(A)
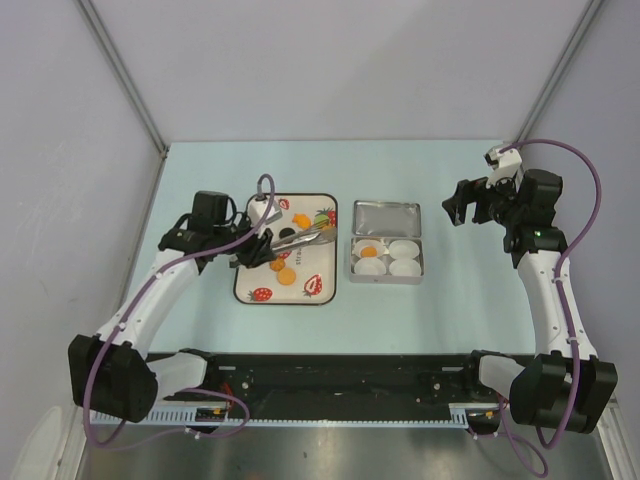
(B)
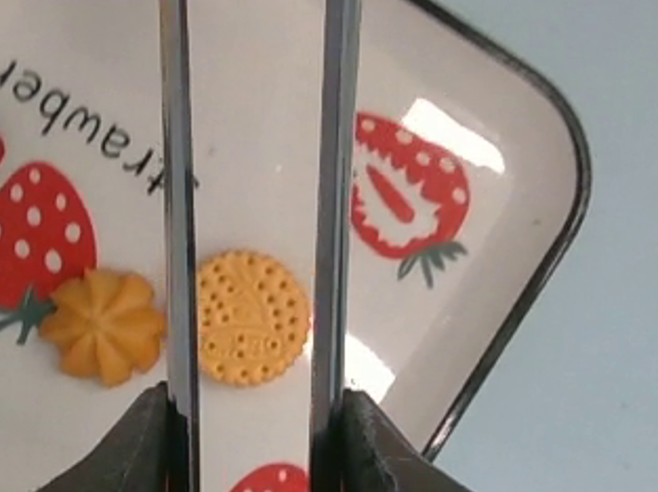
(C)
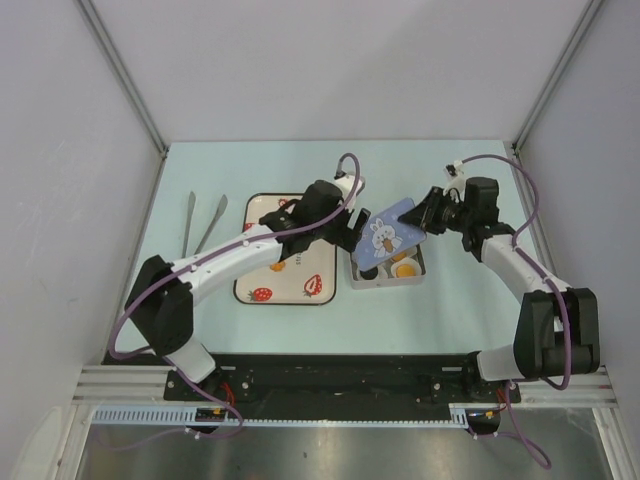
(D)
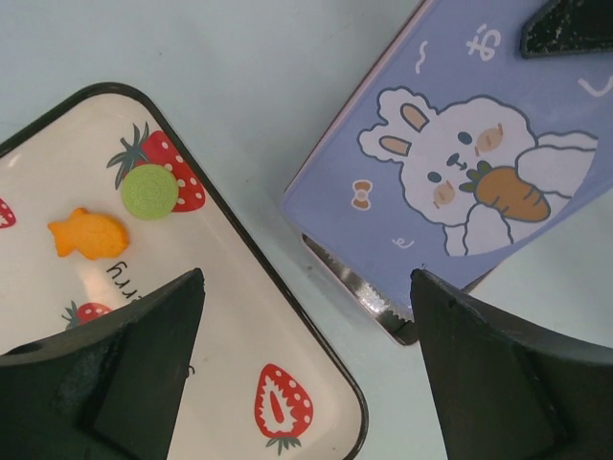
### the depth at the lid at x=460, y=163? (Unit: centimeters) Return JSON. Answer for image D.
{"result_cm": 18.5}

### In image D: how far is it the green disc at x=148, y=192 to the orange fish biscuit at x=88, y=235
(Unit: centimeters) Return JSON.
{"result_cm": 5.5}

